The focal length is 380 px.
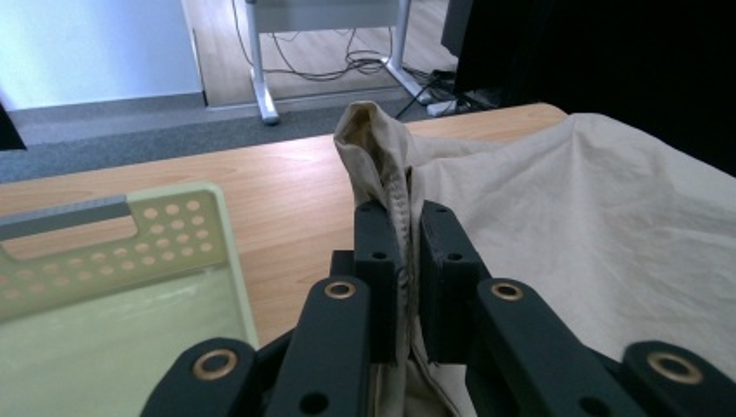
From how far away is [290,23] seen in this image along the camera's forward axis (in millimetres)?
1768

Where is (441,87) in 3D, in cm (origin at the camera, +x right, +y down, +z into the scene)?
(38.3, -62.9, 195.7)

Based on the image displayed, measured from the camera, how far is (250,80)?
1928 millimetres

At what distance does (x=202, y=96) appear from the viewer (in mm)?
1678

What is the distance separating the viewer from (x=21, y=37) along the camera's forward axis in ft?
4.317

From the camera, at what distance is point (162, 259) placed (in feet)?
1.012

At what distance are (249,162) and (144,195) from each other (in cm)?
17.8

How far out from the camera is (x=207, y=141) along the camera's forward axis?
1.534 metres

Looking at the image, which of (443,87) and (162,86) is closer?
(162,86)

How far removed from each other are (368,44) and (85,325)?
2386 millimetres

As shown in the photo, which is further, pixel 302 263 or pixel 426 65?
pixel 426 65

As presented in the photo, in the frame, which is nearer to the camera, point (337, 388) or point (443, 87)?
point (337, 388)

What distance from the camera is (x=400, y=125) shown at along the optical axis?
0.128 meters

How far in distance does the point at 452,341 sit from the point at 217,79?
2.108 m

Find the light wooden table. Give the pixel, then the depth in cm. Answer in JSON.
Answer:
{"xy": [280, 183], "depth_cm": 42.3}

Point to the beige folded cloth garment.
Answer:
(610,228)

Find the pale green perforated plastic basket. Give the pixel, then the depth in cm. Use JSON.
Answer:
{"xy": [186, 228], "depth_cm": 30.0}

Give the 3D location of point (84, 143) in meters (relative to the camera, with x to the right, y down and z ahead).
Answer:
(-1.113, -0.256, 1.465)

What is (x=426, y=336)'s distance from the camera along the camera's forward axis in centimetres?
8.5

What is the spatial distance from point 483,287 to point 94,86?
188.4 cm
